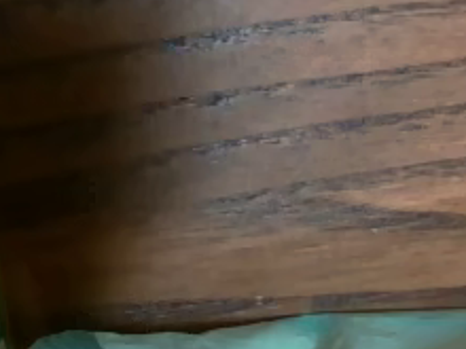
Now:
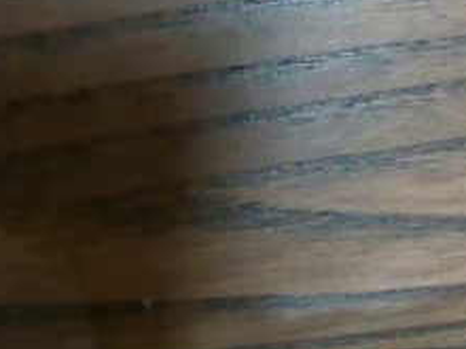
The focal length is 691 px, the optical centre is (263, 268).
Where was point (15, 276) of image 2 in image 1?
[143, 279]
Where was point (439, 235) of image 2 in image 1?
out of view
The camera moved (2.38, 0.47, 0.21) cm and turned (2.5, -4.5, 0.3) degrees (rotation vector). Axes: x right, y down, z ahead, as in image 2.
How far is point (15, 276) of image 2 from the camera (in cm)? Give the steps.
Same point in image 1: (143, 279)
Lens distortion: small
Without the rotation = (143, 279) rotated by (-2.5, 4.5, -0.3) degrees = (198, 309)
Parallax in x = 198 - 15 = 183 px
Pixels from centre = 198 - 263 = -65 px
Depth = (focal length * move right - pixels from centre * move ahead) / parallax = (691 * 2.38 - (-65) * 0.21) / 183 = (1644.58 - (-13.65)) / 183 = 1658.23 / 183 = 9.1 cm
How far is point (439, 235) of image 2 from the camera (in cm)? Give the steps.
Same point in image 1: out of view, so can't triangulate
Depth: about 9.9 cm
